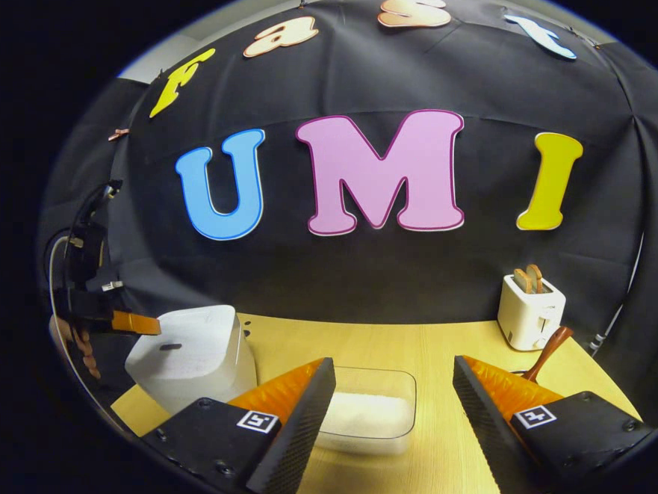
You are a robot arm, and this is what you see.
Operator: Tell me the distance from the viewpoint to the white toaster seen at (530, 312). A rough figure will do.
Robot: About 14 inches.
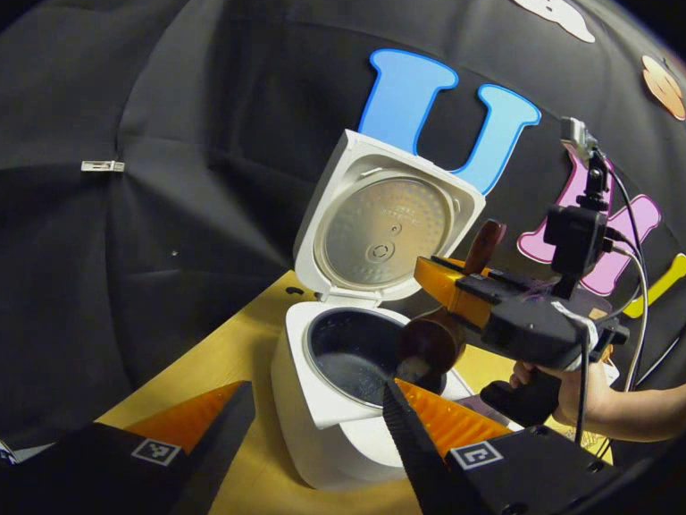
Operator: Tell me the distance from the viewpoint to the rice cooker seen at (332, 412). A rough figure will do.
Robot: About 9 inches.
